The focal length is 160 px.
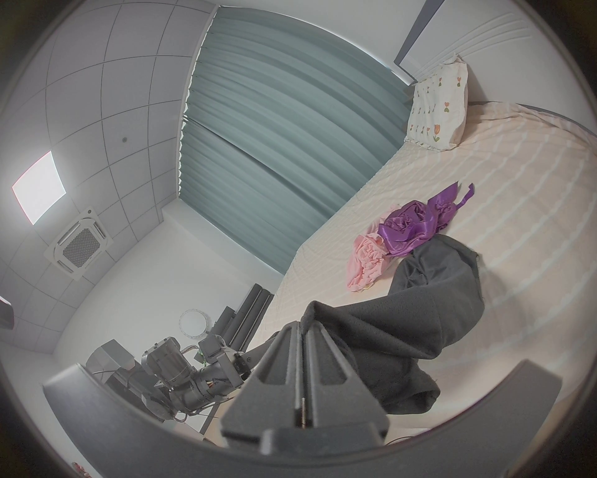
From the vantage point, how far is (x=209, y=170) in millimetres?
2184

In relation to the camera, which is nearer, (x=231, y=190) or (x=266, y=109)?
(x=266, y=109)

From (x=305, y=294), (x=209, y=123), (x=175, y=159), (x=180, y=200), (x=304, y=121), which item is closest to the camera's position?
(x=305, y=294)

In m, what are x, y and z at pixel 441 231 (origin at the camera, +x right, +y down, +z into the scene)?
(0.405, -0.025, 0.361)

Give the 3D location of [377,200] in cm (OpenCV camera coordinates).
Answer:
(46.8, -23.0, 87.7)

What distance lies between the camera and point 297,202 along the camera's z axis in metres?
2.047

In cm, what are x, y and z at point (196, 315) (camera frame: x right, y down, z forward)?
(-175.9, 129.3, 233.9)

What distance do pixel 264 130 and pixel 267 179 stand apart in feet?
1.962

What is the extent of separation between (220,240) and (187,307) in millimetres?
1390

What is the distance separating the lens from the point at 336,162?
5.117ft

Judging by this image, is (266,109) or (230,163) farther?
(230,163)

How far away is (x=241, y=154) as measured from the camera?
1850mm

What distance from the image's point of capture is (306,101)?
1250 millimetres

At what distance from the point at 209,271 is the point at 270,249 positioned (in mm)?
1282

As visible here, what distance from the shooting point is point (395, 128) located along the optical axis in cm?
115.7

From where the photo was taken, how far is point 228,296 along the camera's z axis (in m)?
2.769

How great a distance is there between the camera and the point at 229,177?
2163 mm

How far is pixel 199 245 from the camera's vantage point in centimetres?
282.4

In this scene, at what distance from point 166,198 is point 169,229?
0.641 meters

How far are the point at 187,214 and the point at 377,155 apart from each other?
11.014 feet

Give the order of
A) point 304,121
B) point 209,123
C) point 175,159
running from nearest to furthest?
1. point 304,121
2. point 209,123
3. point 175,159

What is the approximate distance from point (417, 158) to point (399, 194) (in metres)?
0.268

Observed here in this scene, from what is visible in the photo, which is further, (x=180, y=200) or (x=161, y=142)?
(x=180, y=200)
